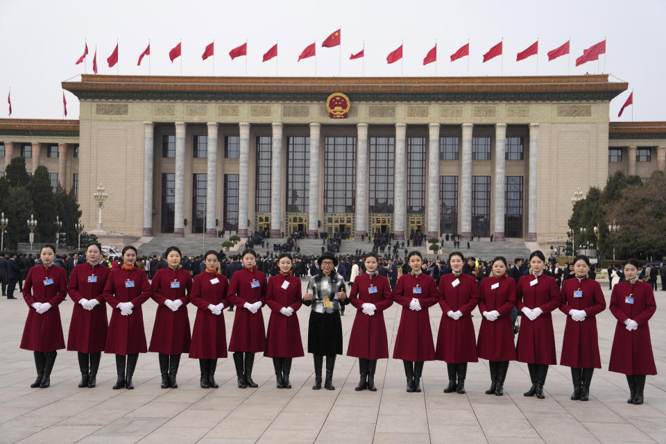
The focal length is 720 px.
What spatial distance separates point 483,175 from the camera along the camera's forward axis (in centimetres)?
6397

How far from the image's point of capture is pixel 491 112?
61.0 meters

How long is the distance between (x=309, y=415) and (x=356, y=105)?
55138 millimetres

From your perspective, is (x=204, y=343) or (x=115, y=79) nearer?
(x=204, y=343)

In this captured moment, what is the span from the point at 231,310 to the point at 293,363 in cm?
974

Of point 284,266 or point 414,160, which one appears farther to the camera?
point 414,160

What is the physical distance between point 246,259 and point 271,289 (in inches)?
22.6

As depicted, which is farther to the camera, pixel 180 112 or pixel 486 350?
pixel 180 112

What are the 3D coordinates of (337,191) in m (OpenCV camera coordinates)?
(0.41, -2.81, 65.44)

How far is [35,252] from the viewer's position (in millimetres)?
39812

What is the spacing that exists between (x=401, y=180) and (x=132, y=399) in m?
54.5

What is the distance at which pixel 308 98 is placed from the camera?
61.8 meters

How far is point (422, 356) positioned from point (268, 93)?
54.0m

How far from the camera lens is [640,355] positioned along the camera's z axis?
358 inches

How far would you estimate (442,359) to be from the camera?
377 inches

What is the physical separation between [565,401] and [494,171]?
5531cm

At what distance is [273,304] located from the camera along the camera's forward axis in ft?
32.1

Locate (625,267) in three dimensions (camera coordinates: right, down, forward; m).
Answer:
(3.80, 0.59, 9.36)

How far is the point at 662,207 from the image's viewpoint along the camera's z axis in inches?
1657

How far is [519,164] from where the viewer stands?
63.8 meters

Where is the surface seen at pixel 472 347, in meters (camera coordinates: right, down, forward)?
(1.85, 1.67, 9.52)
